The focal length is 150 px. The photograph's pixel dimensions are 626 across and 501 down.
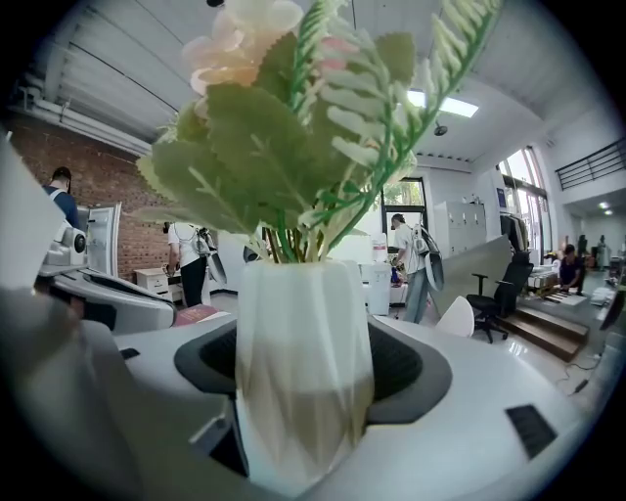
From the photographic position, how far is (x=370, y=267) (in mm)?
2199

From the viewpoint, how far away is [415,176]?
253.9 cm

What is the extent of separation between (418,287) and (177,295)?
390.3 cm

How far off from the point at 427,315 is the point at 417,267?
0.929m

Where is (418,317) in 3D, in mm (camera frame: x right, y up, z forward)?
(1353, -901, 1537)

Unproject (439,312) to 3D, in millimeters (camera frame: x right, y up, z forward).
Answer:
(1651, -852, 1462)

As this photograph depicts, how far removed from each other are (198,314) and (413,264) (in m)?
1.981

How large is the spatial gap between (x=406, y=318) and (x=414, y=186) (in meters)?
2.581

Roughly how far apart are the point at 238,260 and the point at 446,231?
4071 millimetres

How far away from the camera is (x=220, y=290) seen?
10.305 feet

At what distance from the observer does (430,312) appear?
70.19 inches

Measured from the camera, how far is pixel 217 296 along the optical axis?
2920 mm

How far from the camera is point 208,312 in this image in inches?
18.39

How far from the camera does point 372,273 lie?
2.164 m

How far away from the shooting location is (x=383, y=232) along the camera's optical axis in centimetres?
271.0

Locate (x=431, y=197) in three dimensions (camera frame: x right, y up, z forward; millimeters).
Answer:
(2299, 950, 2296)

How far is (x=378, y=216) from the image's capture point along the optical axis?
9.049ft
